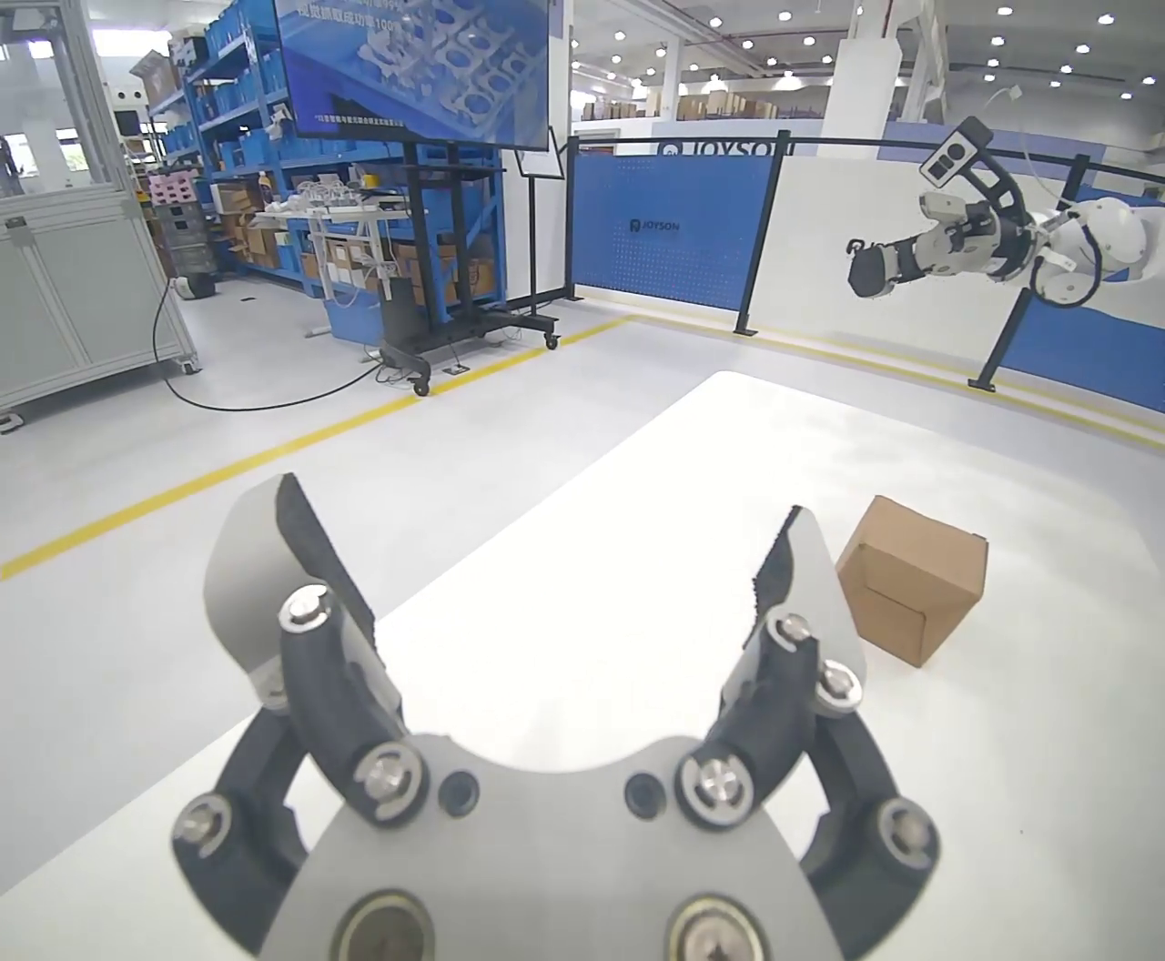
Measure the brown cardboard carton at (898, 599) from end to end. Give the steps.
Actual size ≈ 10.7 cm
Endpoints: (874, 643), (940, 523)
Size in pixels = √((940 − 874)² + (643 − 523)²) = 137 px
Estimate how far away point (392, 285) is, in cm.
215.6
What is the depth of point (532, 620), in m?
0.335
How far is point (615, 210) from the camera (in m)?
3.242
